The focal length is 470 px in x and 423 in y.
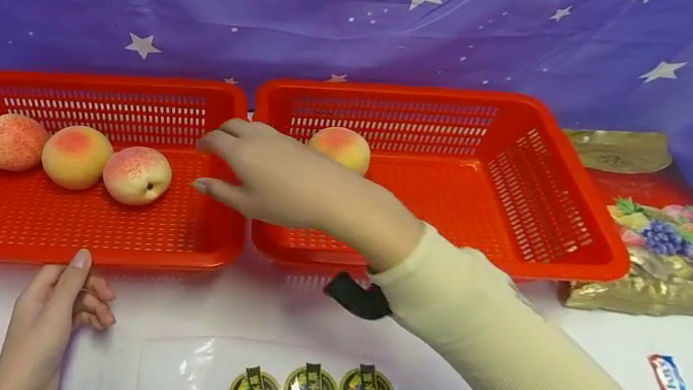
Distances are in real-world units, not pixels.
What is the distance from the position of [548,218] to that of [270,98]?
338 mm

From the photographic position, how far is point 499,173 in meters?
0.657

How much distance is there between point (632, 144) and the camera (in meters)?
0.739

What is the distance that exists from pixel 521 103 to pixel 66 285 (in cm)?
54.4

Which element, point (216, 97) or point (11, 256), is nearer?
point (11, 256)

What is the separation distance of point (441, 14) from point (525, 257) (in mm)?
311

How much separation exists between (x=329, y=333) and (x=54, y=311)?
0.267 metres

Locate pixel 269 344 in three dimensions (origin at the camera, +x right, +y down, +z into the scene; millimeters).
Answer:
(-76, 163, 466)

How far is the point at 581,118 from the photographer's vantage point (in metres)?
0.744

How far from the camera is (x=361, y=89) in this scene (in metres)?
0.584

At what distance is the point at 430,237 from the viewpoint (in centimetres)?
31.8

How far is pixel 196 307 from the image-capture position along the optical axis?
481mm

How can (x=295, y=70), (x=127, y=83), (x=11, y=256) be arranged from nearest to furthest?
(x=11, y=256), (x=127, y=83), (x=295, y=70)

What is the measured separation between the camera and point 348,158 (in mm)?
558

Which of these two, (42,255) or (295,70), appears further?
(295,70)

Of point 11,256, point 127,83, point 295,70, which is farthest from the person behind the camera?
point 295,70

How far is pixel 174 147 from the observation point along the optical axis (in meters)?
0.581

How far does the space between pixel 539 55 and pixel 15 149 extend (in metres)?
0.627

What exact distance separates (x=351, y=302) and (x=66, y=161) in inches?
13.78

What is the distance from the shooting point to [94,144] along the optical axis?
1.575ft

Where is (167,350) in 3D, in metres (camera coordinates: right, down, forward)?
(-0.172, 0.170, 0.440)

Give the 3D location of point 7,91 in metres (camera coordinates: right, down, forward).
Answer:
(-0.400, -0.138, 0.483)
